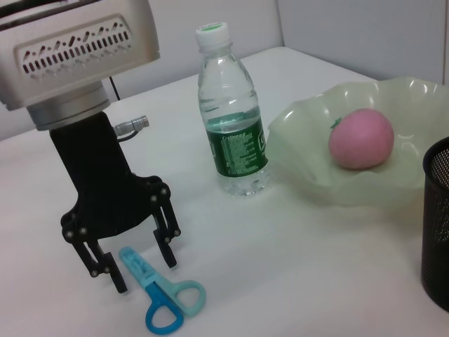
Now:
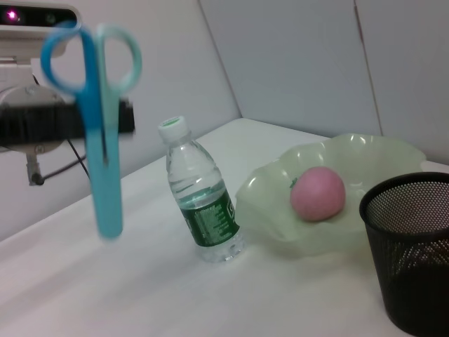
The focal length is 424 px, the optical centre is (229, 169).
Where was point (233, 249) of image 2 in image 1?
[257, 184]
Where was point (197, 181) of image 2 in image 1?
[230, 102]
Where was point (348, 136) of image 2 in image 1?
[407, 80]
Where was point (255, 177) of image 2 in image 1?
[293, 111]
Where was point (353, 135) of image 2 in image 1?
[414, 80]
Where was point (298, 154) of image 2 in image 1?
[345, 93]
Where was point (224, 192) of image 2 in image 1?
[258, 120]
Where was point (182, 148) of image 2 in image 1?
[219, 61]
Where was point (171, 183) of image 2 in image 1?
[201, 101]
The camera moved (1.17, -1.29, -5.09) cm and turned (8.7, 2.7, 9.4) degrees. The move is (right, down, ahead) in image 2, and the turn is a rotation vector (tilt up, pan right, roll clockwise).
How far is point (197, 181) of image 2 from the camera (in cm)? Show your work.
Same point in image 1: (230, 102)
Lens distortion: small
With the camera's turn undone = (230, 102) rotated by (-8.7, -2.7, -9.4) degrees = (205, 169)
Shift in y = 169 - 181 = -12 px
Pixels from centre = 169 - 169 = 0 px
Depth = (focal length · move down - pixels from centre · move ahead) / shift = (424 · (-1.29) - 0 · (-5.09)) / (-12) = (-546.96 - 0) / (-12) = -546.96 / (-12) = 45.6 cm
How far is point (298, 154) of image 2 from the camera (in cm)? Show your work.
Same point in image 1: (345, 93)
Lens distortion: small
With the camera's turn undone = (345, 93) rotated by (-8.7, -2.7, -9.4) degrees = (314, 143)
Shift in x = 314 - 298 = 16 px
Pixels from centre = 314 - 229 = 85 px
Depth = (focal length · move right - pixels from centre · move ahead) / shift = (424 · 1.17 - 85 · (-5.09)) / 16 = (496.08 - (-432.65)) / 16 = 928.73 / 16 = 58.0 cm
